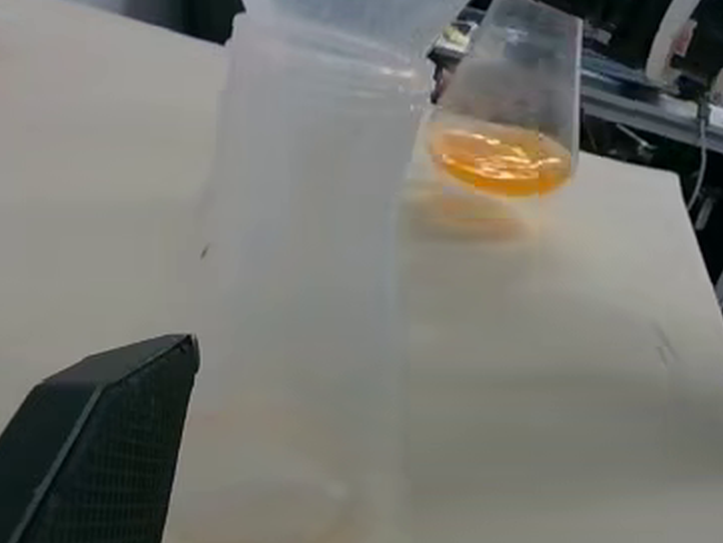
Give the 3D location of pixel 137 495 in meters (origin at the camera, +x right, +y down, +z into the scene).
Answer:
(-0.023, 0.023, 0.080)

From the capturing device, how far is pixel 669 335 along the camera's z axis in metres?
0.363

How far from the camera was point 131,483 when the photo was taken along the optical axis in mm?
78

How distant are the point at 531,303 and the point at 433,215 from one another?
9.0cm

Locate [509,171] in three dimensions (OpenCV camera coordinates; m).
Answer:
(0.084, -0.057, 0.449)

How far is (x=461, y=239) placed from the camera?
0.407 metres

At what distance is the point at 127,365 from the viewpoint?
0.276 ft

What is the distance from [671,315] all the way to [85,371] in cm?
35.6

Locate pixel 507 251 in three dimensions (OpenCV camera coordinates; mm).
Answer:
(76, -10, 409)

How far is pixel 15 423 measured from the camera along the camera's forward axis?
0.234 ft

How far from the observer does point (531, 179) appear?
452 millimetres

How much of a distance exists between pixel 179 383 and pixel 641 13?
332 millimetres

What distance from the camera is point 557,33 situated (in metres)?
0.403

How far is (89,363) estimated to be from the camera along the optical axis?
0.085 m

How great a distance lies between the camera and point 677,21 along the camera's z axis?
35.4 centimetres
